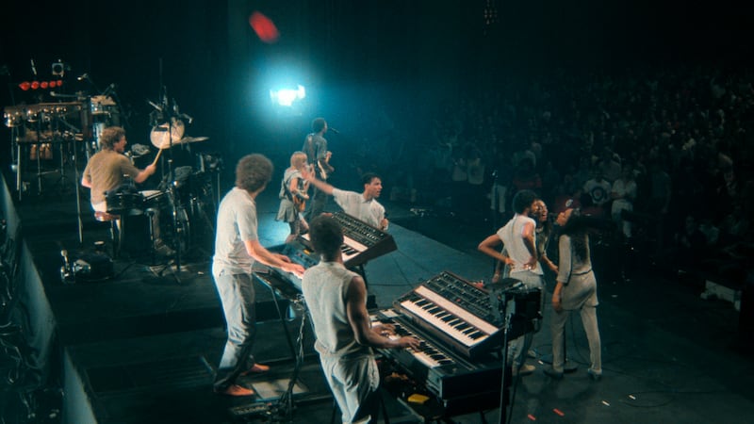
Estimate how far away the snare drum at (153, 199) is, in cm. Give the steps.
Edges: (142, 201), (166, 201)
Real span ~ 29.4 cm
Span in the image = 166 - 142 = 24 px
Focal length ~ 690 px
Distance = focal length * real span / span in the image = 690 * 29.4 / 24 = 845.2 cm
